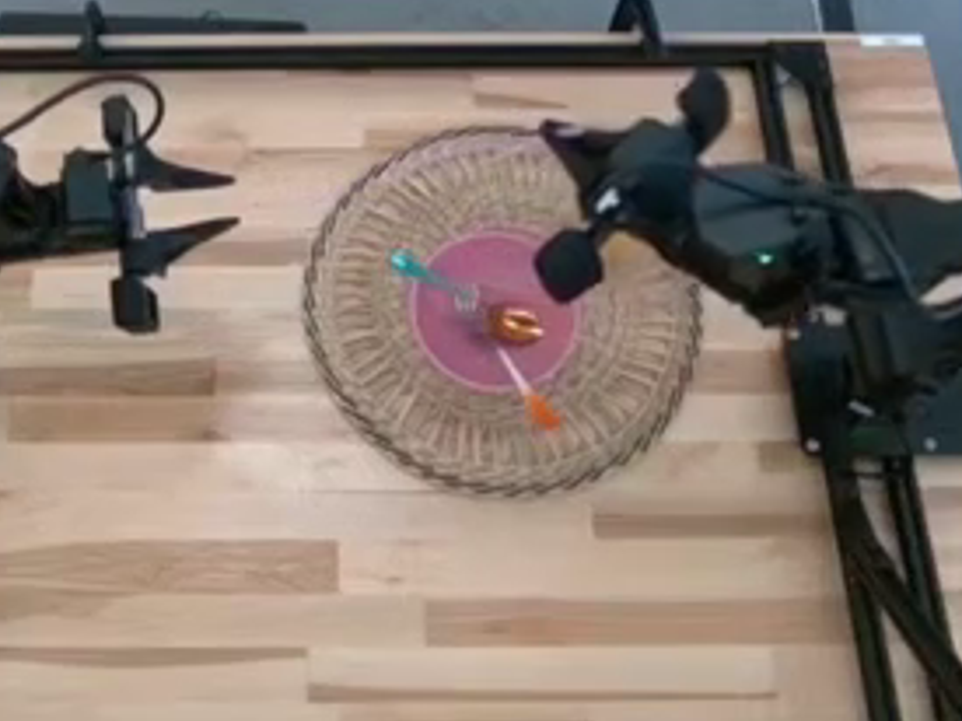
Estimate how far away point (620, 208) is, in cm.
72.2
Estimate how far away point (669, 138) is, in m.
0.719
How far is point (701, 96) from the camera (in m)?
0.784
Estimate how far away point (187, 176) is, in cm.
84.8
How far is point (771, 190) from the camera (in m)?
0.670
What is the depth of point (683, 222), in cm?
74.9
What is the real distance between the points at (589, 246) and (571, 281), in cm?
2.8
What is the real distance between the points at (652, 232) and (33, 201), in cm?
45.6
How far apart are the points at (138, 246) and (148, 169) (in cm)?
5.8
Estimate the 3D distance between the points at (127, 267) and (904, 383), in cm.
63.0
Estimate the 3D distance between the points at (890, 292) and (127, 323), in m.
0.518
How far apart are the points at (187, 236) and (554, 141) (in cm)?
28.3
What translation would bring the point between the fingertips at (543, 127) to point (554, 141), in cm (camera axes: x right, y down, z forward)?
0.5, 1.2, -1.7
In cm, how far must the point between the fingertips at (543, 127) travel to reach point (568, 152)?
3.6
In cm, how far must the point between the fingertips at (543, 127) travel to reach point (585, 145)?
3.7
